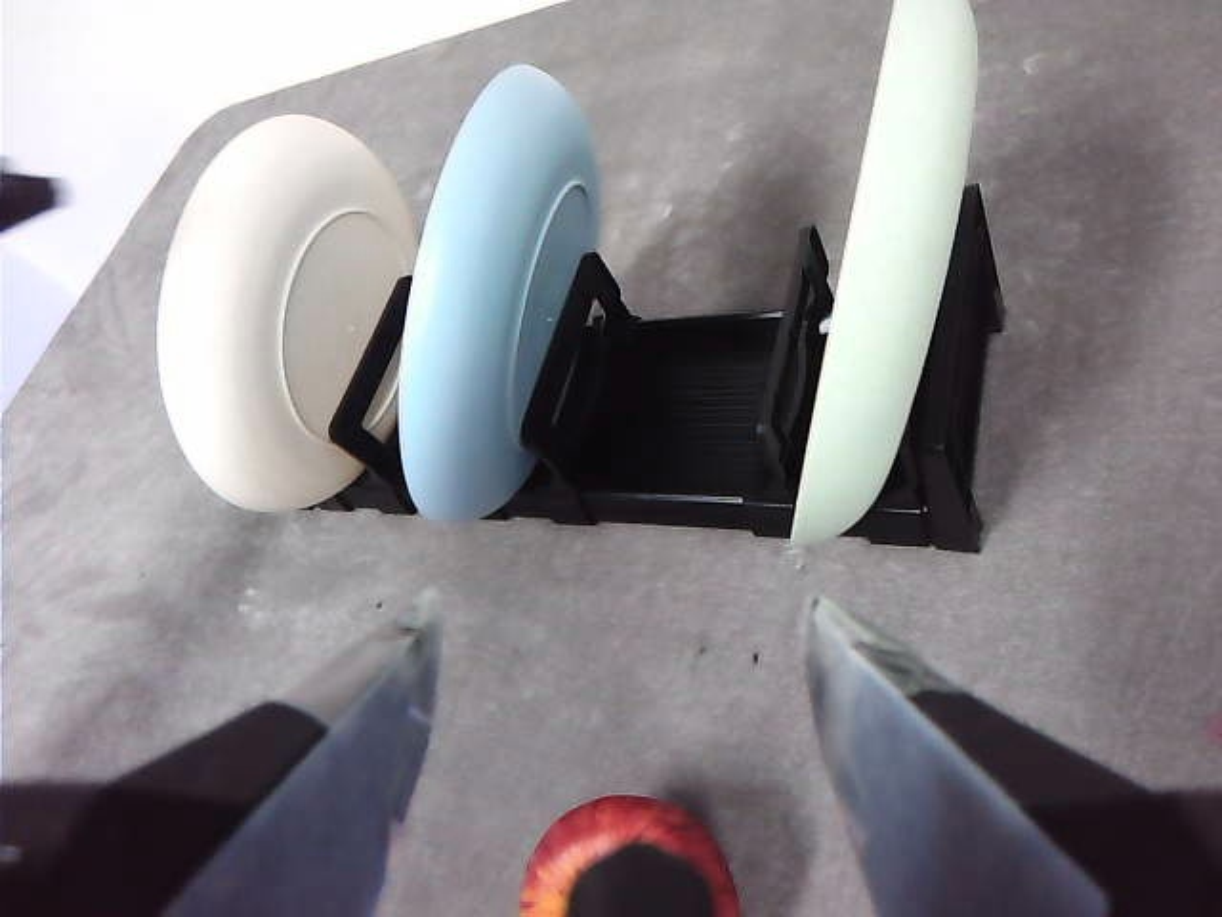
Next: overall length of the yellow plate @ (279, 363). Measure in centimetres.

It measures roughly 19.2 cm.

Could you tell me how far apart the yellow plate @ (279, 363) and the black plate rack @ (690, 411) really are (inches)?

Just about 7.8 in.

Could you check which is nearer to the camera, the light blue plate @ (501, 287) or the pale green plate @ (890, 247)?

That's the pale green plate.

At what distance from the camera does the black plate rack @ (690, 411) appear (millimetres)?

431 mm or so.

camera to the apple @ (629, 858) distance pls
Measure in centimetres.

The apple @ (629, 858) sits about 27.5 cm away.

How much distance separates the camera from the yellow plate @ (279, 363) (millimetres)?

I'd estimate 407 mm.

